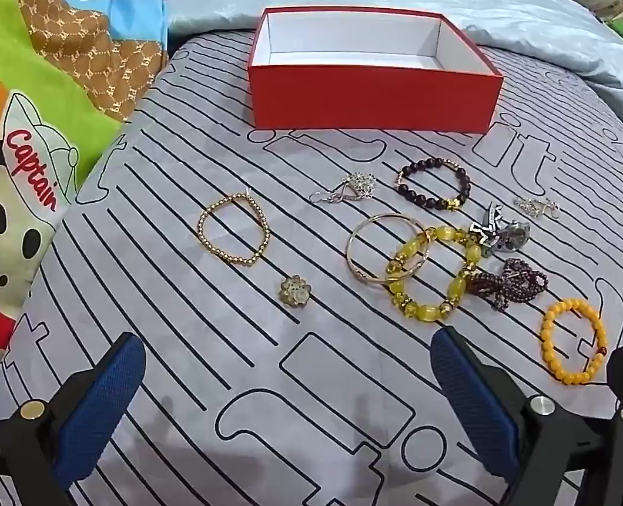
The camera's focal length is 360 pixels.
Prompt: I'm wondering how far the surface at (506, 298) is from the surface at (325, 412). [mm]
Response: Roughly 138 millimetres.

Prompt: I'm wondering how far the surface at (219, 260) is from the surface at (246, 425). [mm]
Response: Roughly 109 millimetres.

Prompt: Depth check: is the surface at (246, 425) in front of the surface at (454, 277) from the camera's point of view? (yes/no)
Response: Yes.

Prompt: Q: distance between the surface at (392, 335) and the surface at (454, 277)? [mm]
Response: Roughly 62 millimetres.

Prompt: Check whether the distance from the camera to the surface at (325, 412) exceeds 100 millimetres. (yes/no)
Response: Yes.

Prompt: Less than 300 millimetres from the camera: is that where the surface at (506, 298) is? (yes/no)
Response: Yes.

